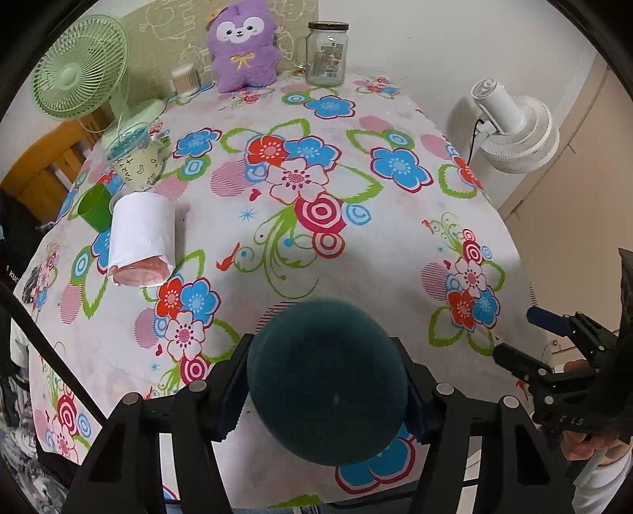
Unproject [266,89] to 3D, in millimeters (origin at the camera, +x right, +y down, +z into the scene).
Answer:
(-101, -355, 356)

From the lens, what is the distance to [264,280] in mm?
203

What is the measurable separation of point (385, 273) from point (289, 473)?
0.612 feet

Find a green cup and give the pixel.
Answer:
[94, 206]

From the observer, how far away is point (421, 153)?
0.284 meters

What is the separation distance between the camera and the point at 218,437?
0.201ft

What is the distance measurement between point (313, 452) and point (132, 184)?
0.340 metres

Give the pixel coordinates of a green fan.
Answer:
(79, 75)

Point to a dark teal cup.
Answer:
(328, 379)

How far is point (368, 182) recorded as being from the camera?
0.251 meters

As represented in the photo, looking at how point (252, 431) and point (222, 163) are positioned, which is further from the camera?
point (222, 163)

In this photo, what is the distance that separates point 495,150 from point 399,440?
71.4 centimetres

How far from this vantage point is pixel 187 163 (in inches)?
10.45

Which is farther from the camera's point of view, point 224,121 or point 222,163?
point 224,121

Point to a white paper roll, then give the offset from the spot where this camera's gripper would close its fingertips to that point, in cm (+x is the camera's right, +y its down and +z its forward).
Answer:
(141, 241), offset (-14.2, -6.2, 2.4)

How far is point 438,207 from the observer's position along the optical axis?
243mm

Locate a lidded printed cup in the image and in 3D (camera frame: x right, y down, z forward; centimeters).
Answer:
(134, 157), at (-22.0, -14.1, 20.1)

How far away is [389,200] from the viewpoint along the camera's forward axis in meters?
0.243

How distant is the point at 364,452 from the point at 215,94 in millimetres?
570

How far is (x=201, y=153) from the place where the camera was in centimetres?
27.3

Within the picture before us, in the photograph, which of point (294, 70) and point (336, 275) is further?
point (294, 70)

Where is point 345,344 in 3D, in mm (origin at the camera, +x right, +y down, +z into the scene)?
(9, 23, 79)
